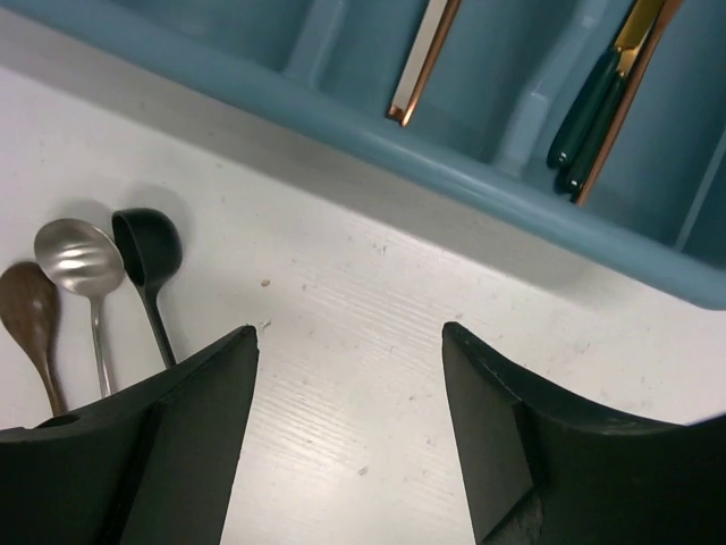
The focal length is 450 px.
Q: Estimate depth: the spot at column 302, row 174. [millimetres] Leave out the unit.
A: 283
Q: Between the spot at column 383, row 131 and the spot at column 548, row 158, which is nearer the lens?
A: spot at column 383, row 131
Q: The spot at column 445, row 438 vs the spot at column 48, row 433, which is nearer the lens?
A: spot at column 48, row 433
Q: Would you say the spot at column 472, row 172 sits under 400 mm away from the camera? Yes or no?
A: Yes.
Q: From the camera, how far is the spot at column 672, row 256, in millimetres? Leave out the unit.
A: 215
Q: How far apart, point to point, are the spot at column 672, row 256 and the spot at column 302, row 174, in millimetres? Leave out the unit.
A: 208
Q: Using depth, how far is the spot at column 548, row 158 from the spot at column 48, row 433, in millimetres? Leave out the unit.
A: 293
